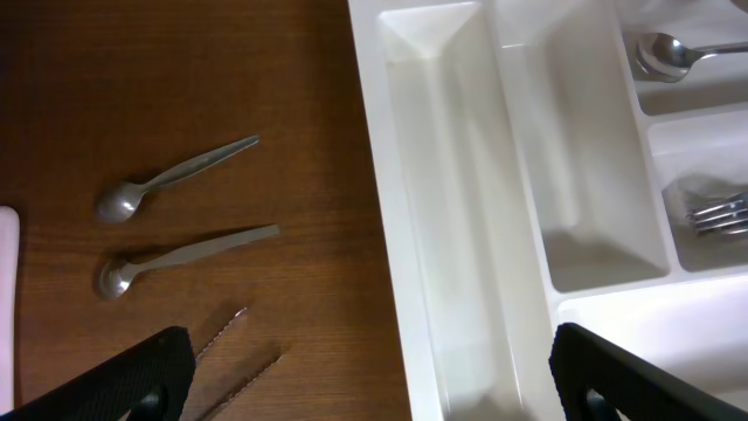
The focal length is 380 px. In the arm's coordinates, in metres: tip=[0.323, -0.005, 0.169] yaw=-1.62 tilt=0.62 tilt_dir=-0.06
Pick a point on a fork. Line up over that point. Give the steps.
Fork: pixel (720, 216)
Going straight down, the gripper lands at: (371, 298)
Gap right in the picture ≈ 0.255 m
Gap up in the picture ≈ 0.060 m
Picture right, in the arm's axes = (cos(yaw), sin(yaw)) = (cos(-1.62), sin(-1.62)) = (-0.049, -0.999)
Picture up, in the arm's axes = (-sin(yaw), cos(yaw)) = (0.999, -0.049)
Move = gap right × picture right + gap up × picture up = 0.255 × (-0.049, -0.999) + 0.060 × (0.999, -0.049) = (0.047, -0.258) m
Target = tip + move = (0.323, -0.005) + (0.047, -0.258) = (0.370, -0.263) m
Distance to move = √(0.047² + (-0.258)²) = 0.262 m
Lined up before the move (within 0.02 m)? 0.262 ≥ 0.02, so no
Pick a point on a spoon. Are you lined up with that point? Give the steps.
Spoon: pixel (118, 202)
Going straight down, the gripper lands at: (371, 298)
Gap right in the picture ≈ -0.181 m
Gap up in the picture ≈ 0.066 m
Picture right, in the arm's axes = (cos(yaw), sin(yaw)) = (cos(-1.62), sin(-1.62)) = (-0.049, -0.999)
Picture up, in the arm's axes = (-sin(yaw), cos(yaw)) = (0.999, -0.049)
Move = gap right × picture right + gap up × picture up = -0.181 × (-0.049, -0.999) + 0.066 × (0.999, -0.049) = (0.075, 0.178) m
Target = tip + move = (0.323, -0.005) + (0.075, 0.178) = (0.398, 0.173) m
Distance to move = √(0.075² + 0.178²) = 0.193 m
Lined up (within 0.02 m)? 0.193 ≥ 0.02, so no
